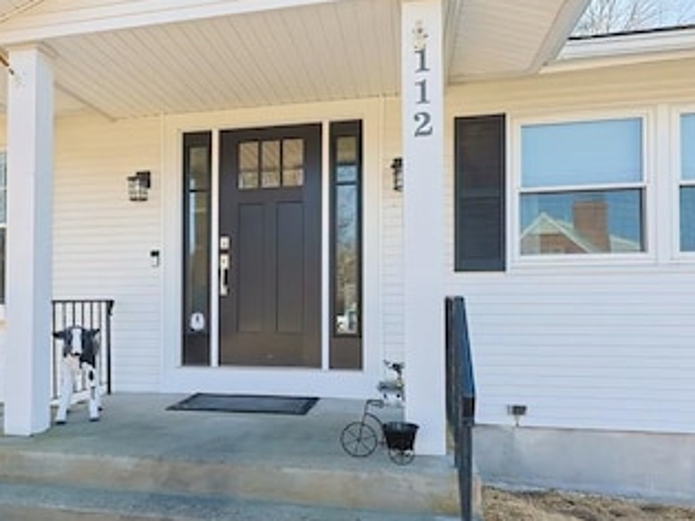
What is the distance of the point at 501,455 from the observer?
17.1 feet

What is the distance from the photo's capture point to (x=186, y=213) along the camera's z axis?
5584mm

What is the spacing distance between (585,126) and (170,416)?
353 cm

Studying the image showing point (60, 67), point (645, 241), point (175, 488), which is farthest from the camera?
point (645, 241)

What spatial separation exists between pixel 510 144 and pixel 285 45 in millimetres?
1881

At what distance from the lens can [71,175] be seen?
5.67 meters

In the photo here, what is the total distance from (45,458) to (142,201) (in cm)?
270

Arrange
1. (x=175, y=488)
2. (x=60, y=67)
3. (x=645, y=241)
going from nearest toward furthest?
(x=175, y=488), (x=60, y=67), (x=645, y=241)

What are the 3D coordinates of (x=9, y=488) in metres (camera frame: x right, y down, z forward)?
(-1.72, 1.17, 3.24)

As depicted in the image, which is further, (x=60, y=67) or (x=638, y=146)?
(x=638, y=146)

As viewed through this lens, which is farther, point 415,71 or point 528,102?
point 528,102

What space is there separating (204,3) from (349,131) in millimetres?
1949

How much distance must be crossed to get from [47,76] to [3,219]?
2.13 metres

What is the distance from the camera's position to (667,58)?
4917mm

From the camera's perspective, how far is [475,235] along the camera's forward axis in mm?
5241

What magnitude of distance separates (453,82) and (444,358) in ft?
7.89

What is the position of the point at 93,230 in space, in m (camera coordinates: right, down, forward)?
(-2.18, -0.26, 5.61)

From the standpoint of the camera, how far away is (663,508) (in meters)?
4.95

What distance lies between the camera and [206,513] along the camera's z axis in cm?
303

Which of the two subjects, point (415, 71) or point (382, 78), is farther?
point (382, 78)

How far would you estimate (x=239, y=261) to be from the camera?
5.50m

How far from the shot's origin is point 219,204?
5541mm

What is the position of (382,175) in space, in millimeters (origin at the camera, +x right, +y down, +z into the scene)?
(231, -643, 5377)
